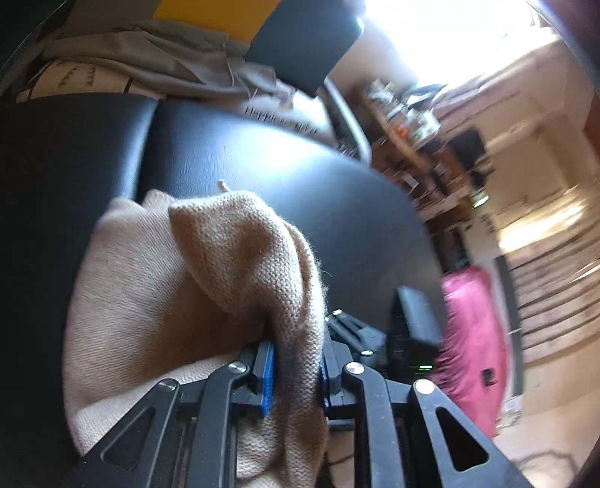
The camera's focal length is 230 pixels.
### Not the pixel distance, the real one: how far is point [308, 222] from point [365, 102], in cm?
110.5 cm

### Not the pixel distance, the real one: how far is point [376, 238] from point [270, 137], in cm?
30.8 cm

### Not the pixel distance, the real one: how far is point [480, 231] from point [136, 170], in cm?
302.8 cm

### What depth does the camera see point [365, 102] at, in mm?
1012 mm

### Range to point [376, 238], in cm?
48.9 cm

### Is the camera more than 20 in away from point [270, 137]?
no

